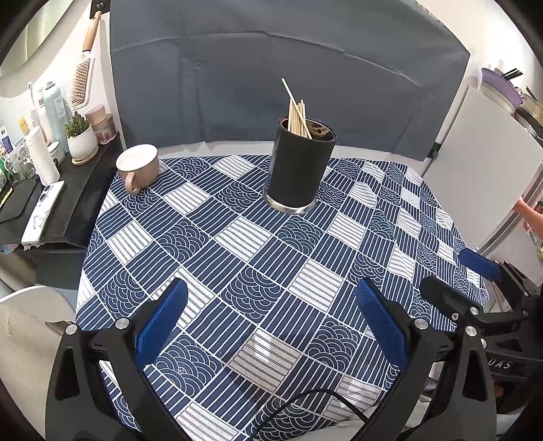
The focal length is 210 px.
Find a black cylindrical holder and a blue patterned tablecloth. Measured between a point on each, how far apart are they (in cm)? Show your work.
Black cylindrical holder: at (299, 166), depth ≈ 34.3 cm
Blue patterned tablecloth: at (210, 258), depth ≈ 33.0 cm
Offset across the image ≈ 21.2 cm
Depth offset = 34.3 − 33.0 = 1.3 cm
Distance = √(offset across the image² + depth offset²) = √(21.2² + 1.3²) = 21.2 cm
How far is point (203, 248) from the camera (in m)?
0.339
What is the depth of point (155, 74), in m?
0.350
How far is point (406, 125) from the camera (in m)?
0.599
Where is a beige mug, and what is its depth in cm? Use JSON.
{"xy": [139, 166], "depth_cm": 35.0}
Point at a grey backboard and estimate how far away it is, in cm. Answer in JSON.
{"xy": [272, 67], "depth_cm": 40.7}
